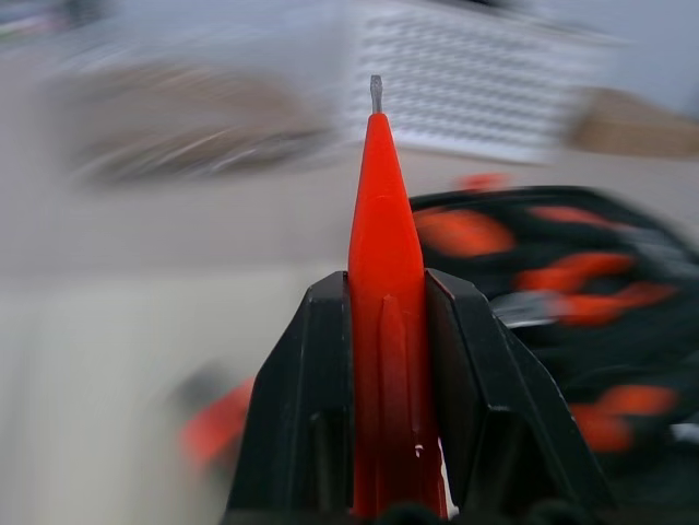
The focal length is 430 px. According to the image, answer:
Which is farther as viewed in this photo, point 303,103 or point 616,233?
point 303,103

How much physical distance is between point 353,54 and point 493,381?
0.383m

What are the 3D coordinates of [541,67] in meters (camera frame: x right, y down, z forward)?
(0.171, -0.177, 0.387)

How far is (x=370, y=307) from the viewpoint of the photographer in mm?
82

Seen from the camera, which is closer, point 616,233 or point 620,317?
point 620,317

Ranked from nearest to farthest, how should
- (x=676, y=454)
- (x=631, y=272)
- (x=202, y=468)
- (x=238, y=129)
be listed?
1. (x=202, y=468)
2. (x=676, y=454)
3. (x=631, y=272)
4. (x=238, y=129)

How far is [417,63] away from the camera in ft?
1.240

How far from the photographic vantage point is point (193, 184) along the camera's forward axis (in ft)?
0.923

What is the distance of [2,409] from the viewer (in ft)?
0.480

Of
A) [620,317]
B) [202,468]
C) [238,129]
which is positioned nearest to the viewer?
[202,468]

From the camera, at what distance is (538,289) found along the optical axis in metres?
0.225

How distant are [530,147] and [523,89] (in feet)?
0.193

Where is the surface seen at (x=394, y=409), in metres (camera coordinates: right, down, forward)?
(0.007, 0.025, 0.073)

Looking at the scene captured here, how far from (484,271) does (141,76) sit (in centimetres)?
28.1

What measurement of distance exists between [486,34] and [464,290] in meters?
0.362

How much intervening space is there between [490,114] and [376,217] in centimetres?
35.9

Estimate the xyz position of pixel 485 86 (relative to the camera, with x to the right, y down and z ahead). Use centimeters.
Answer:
(12.2, -16.1, 39.2)

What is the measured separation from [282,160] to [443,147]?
0.576 ft

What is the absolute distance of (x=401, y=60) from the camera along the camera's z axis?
0.377 metres

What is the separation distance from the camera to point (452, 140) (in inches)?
16.54

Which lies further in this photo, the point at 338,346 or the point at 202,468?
the point at 202,468

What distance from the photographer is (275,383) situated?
0.063 m

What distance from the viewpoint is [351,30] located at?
1.240ft
